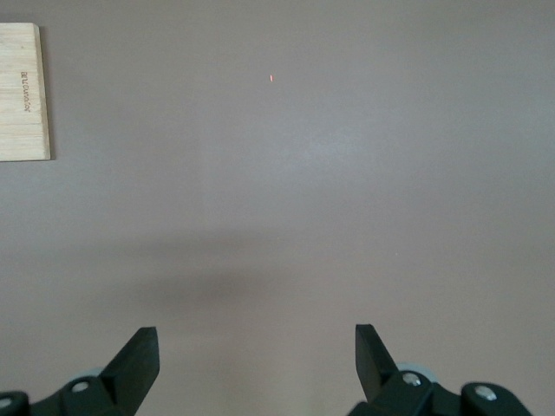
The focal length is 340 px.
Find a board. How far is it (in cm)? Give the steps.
Position in the image: (23, 120)
Edges: (25, 22), (25, 159)
Size in pixels = 159 - 22 = 137 px
True size ≈ 23.6 cm
Distance = focal length * true size / size in pixels = 340 * 23.6 / 137 = 58.6 cm
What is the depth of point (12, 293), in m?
0.64
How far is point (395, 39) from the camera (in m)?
0.62
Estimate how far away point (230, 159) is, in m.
0.63
